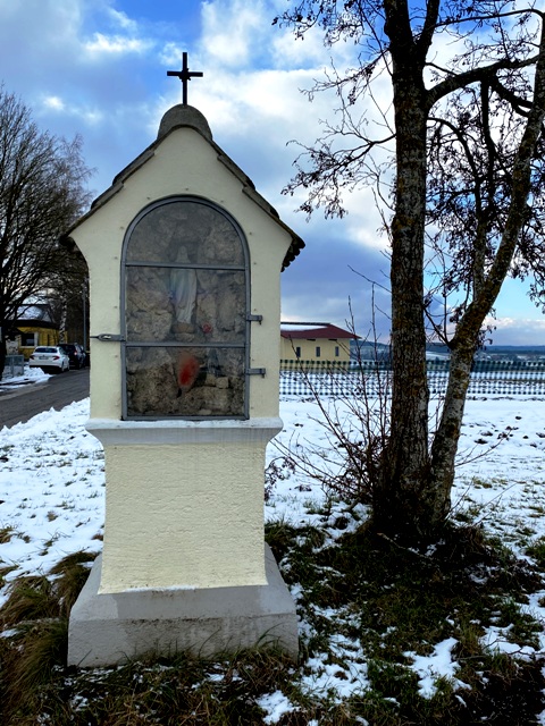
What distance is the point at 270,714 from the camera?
2.26 m

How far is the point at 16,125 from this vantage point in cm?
1908

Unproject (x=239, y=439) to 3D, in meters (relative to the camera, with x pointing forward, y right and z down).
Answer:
(2.69, -0.19, 0.42)

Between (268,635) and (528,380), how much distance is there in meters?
16.4

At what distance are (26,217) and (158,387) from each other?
19.8m

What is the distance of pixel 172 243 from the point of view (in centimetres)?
265

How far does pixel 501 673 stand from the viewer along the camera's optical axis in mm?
2502

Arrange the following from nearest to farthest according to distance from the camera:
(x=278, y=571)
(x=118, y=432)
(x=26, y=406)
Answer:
1. (x=118, y=432)
2. (x=278, y=571)
3. (x=26, y=406)

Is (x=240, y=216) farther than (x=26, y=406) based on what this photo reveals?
No

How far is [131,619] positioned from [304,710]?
3.30 ft

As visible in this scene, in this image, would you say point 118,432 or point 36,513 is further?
point 36,513

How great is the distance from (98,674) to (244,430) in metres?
1.46

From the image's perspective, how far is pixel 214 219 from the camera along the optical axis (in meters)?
2.67

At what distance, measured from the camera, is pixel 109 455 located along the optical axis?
103 inches

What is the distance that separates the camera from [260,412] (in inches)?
108

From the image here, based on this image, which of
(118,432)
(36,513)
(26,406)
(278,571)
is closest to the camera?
(118,432)

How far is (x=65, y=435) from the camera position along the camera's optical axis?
28.6 feet

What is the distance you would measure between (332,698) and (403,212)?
323cm

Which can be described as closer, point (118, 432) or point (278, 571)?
point (118, 432)

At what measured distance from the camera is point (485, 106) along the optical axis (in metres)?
4.54

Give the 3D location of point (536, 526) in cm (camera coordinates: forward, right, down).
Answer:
(447, 243, 151)

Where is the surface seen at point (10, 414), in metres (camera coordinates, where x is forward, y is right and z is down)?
(11.51, -6.19, 1.22)

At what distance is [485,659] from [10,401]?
14712 mm
